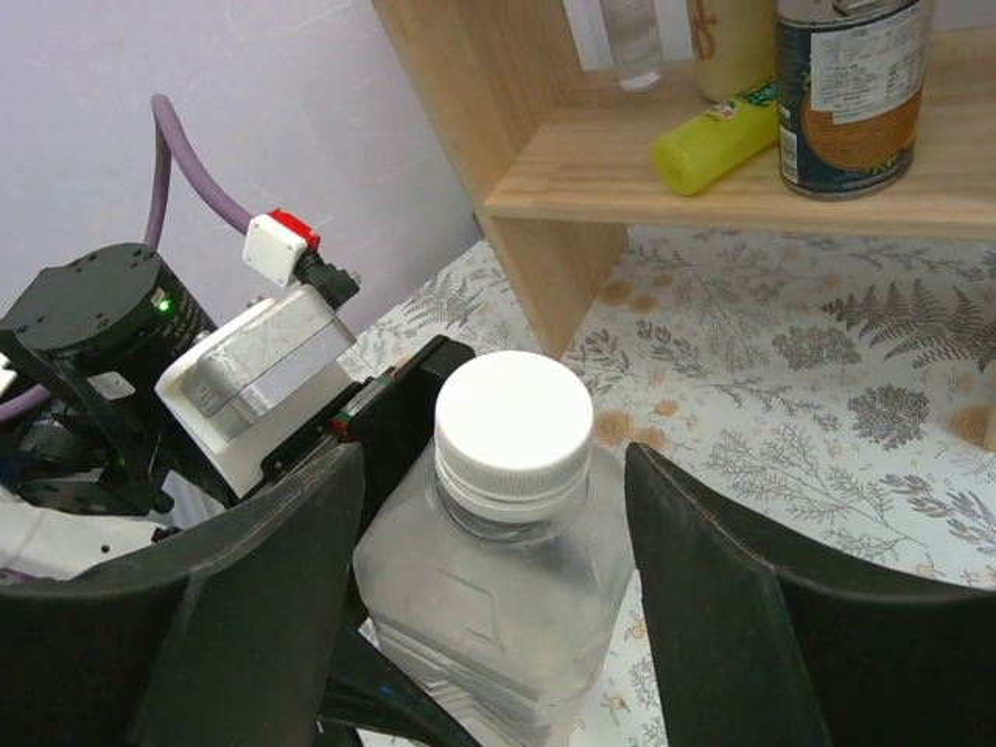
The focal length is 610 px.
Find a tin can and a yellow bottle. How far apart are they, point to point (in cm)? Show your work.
Tin can: at (852, 55), depth ≈ 30.0 cm
Yellow bottle: at (707, 147), depth ≈ 39.6 cm
Gap across the image ≈ 4.1 cm
Depth gap = 39.6 − 30.0 = 9.6 cm
Total distance = √(gap across the image² + depth gap²) = √(4.1² + 9.6²) = 10.4 cm
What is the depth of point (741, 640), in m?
0.08
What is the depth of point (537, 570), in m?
0.16
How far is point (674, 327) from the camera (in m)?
0.63
